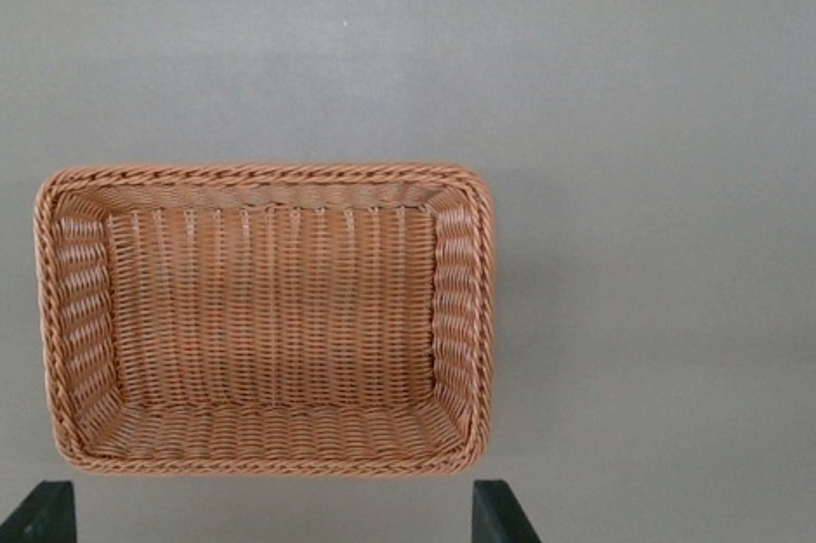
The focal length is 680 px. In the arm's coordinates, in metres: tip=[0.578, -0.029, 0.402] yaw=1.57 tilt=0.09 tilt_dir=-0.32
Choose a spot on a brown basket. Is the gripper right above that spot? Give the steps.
Brown basket: at (268, 320)
Spot straight below the gripper: (318, 235)
Gap right in the picture: about -0.044 m
Gap up in the picture: about -0.071 m
Picture right, in the arm's axes = (cos(yaw), sin(yaw)) = (cos(1.57), sin(1.57)) = (0.001, 1.000)
Picture up, in the arm's axes = (-sin(yaw), cos(yaw)) = (-1.000, 0.001)
Move = gap right * picture right + gap up * picture up = -0.044 * (0.001, 1.000) + (-0.071) * (-1.000, 0.001) = (0.071, -0.044) m
Goal = tip + move = (0.578, -0.029) + (0.071, -0.044) = (0.649, -0.073) m
Distance to move = sqrt(0.071^2 + (-0.044)^2) = 0.084 m
Lined up (within 0.02 m)? 0.084 >= 0.02, so no
